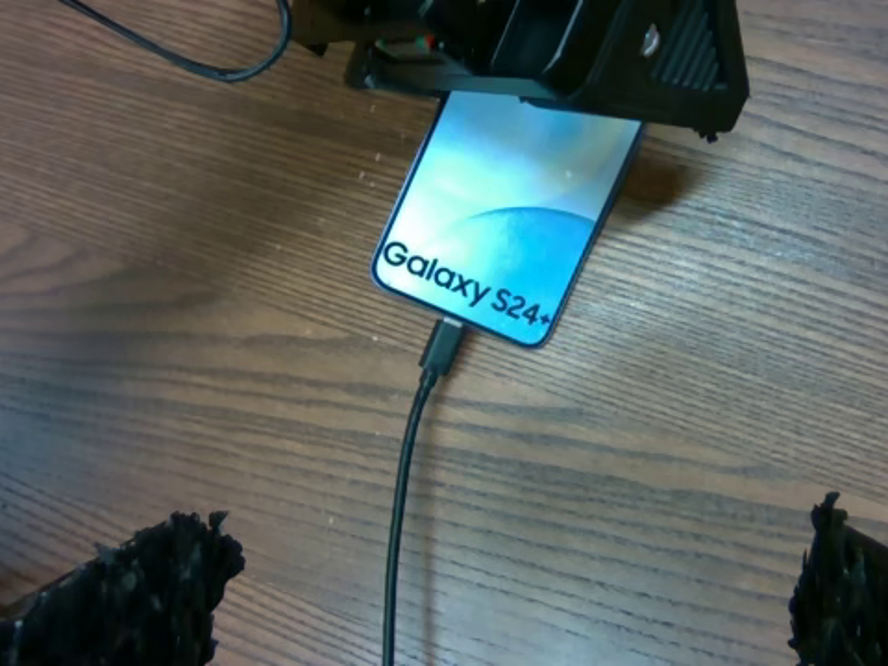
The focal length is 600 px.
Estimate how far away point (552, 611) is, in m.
0.243
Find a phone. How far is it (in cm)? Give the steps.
Pixel: (509, 193)
Edge pixels: (415, 163), (592, 240)
Size in the image = sqrt((592 - 415)^2 + (240 - 163)^2) = 193 px
Real size: about 7.8 cm
Distance = focal length * real size / size in the image = 600 * 7.8 / 193 = 24.2 cm
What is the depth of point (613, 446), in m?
0.241
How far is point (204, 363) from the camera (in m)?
0.280
